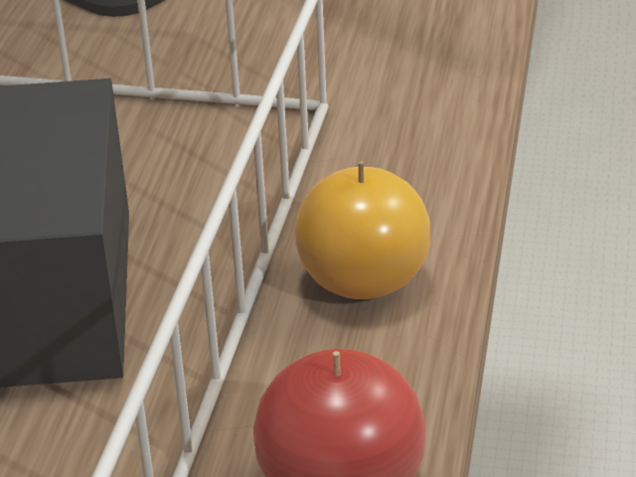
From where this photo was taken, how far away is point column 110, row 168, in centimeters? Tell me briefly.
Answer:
Estimated at 70.1cm.
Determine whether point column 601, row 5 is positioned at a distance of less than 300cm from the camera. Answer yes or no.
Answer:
yes
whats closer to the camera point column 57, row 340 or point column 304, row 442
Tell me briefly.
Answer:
Point column 304, row 442, I think.
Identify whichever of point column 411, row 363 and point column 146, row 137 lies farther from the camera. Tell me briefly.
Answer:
Point column 146, row 137 sits farther back.
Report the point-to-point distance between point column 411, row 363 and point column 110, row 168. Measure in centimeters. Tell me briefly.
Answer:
Roughly 15.8cm in a straight line.
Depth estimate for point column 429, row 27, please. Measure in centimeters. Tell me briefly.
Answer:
Maybe 92.7cm.
